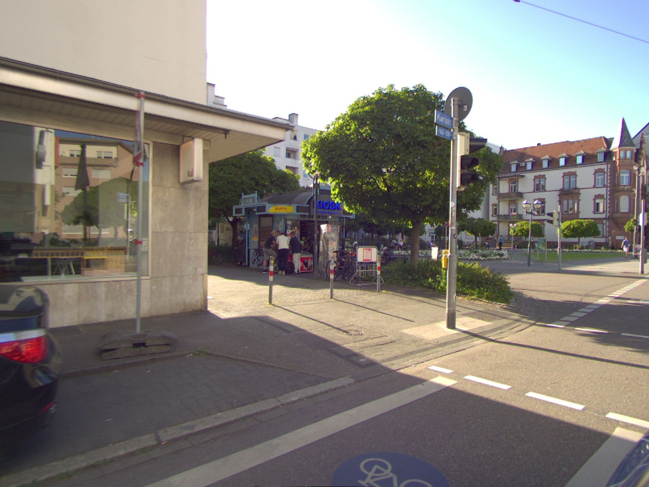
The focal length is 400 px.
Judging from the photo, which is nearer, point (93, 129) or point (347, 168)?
point (93, 129)

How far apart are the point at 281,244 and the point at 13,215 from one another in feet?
26.6

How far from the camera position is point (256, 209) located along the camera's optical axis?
17104 mm

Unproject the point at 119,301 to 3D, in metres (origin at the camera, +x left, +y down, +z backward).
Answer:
(3.20, 0.87, -6.36)

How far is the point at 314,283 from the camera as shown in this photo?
12.0 metres

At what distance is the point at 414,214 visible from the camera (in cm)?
1311

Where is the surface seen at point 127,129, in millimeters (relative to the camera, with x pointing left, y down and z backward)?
(3089, -1724, -6364)

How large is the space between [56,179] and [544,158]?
76.7 m

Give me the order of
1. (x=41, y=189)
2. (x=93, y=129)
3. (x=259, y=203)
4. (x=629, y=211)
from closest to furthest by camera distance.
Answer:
(x=93, y=129)
(x=41, y=189)
(x=259, y=203)
(x=629, y=211)

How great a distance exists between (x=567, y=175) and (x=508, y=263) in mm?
53728

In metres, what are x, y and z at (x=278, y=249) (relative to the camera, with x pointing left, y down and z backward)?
(1.78, 0.24, -15.63)

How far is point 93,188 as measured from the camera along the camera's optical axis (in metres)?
11.5

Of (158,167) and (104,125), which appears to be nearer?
(104,125)

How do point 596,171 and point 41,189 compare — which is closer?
point 41,189

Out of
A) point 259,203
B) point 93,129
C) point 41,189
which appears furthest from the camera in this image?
point 259,203

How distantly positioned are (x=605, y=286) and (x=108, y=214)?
15.5m

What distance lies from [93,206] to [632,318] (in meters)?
13.3

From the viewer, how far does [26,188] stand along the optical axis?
10.6 m

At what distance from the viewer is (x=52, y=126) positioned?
5.75 metres

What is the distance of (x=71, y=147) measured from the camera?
11176 millimetres

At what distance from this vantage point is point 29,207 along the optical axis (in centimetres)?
1065

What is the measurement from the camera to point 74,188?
1127cm

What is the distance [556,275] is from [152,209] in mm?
16405
